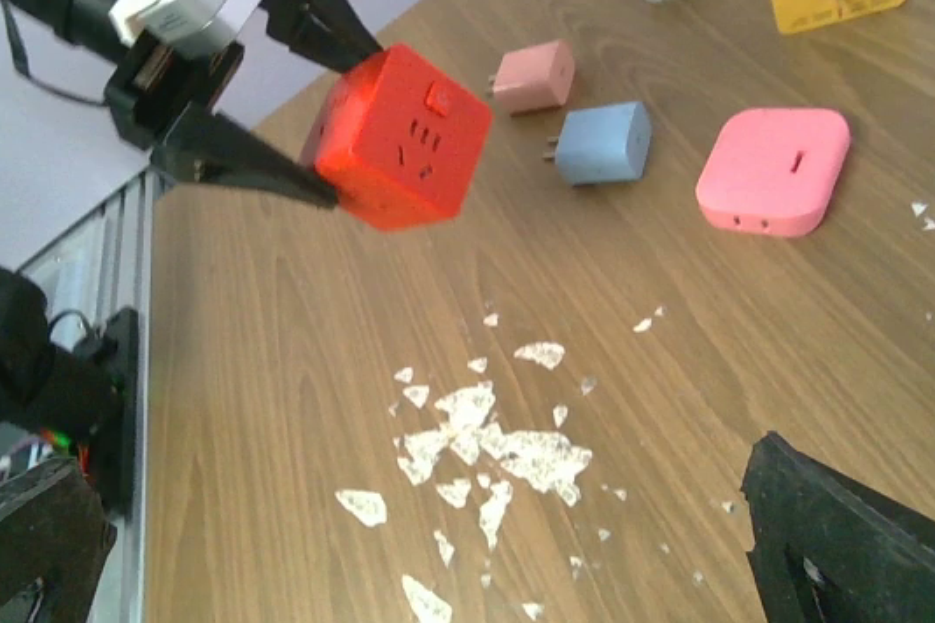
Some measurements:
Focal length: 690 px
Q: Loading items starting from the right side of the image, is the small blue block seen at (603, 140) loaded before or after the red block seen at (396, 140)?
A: before
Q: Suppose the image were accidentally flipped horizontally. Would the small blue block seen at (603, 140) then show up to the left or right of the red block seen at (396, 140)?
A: left
